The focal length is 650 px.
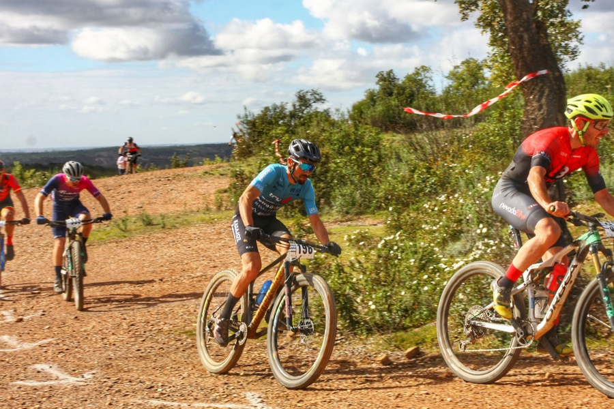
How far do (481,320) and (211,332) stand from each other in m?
2.49

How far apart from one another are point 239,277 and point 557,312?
2651 mm

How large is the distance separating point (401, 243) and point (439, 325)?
2.42 m

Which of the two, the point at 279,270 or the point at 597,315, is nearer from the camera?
the point at 597,315

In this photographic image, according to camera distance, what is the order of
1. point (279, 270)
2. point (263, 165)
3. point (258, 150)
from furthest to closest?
point (258, 150) → point (263, 165) → point (279, 270)

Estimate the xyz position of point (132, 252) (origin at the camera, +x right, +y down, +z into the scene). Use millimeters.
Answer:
(-3572, 982, 13320)

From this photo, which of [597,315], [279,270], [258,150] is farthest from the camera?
[258,150]

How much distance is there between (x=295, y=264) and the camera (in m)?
5.47

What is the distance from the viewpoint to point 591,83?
18.3m

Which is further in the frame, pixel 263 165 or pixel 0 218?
pixel 263 165

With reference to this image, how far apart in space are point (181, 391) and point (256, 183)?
1877 millimetres

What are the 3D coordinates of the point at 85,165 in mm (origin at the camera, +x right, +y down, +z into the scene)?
(-14969, -2606, 44125)

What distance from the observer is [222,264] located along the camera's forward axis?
11461 mm

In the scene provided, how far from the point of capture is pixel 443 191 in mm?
11398

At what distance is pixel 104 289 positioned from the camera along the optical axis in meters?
10.2

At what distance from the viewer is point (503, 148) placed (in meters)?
11.8

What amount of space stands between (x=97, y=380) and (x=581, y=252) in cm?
424

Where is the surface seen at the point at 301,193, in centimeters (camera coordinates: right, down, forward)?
(-5, -10, 593)

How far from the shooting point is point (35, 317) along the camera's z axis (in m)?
8.63

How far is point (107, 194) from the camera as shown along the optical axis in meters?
19.8

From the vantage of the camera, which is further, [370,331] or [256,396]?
[370,331]

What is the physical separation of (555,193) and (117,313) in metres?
5.67

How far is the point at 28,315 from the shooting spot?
8.72 m
